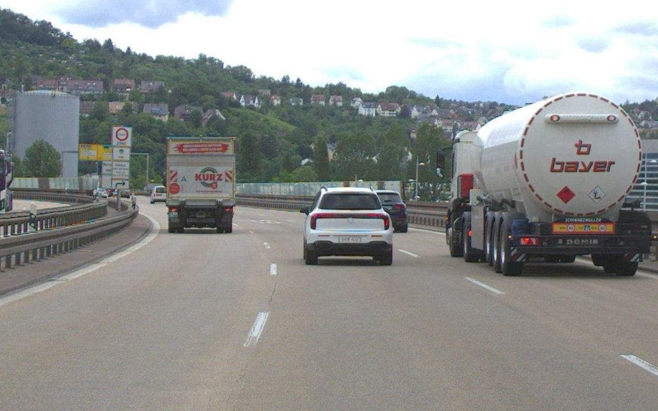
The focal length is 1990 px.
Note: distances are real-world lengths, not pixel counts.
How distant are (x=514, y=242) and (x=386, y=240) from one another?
11.6ft

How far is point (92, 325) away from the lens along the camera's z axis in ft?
74.1

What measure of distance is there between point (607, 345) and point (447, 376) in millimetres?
4051

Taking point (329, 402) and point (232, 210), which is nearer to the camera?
point (329, 402)

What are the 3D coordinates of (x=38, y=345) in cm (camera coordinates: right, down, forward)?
(-288, 138, 1969)

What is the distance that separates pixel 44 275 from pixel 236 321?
10878 mm

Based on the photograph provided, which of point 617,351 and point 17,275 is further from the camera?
point 17,275

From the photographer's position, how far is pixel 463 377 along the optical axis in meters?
16.4

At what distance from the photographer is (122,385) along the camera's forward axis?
51.2 ft

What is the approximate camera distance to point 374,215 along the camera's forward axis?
41.3 metres

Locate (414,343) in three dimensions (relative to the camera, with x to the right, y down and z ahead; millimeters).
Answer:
(862, 1374, 19994)

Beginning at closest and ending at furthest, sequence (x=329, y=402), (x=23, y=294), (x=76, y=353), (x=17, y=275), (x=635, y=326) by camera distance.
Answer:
(x=329, y=402) < (x=76, y=353) < (x=635, y=326) < (x=23, y=294) < (x=17, y=275)

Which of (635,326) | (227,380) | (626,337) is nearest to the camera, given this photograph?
(227,380)

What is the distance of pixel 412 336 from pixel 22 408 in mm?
7496

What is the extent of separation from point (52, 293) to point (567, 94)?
12.7m

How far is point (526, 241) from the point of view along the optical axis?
37.3 meters

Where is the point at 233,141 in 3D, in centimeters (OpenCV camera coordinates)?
(-346, -230, 7231)

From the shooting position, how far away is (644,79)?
35.4 metres

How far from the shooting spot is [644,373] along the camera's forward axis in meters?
17.0

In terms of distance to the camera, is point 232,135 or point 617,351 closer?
point 617,351

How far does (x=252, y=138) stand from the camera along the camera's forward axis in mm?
72132

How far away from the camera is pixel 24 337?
2051cm

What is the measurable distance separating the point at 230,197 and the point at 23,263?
35513 millimetres
